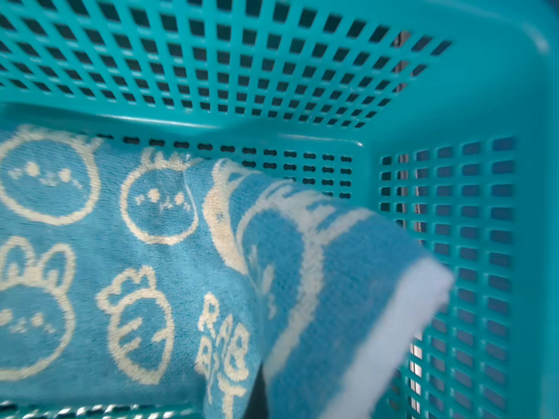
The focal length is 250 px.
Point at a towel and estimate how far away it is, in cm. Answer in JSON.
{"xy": [129, 273], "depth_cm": 13.5}
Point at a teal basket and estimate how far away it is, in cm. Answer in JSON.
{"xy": [407, 104], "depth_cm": 14.4}
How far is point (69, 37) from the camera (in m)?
0.103
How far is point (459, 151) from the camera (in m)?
0.135
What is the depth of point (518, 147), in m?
0.111
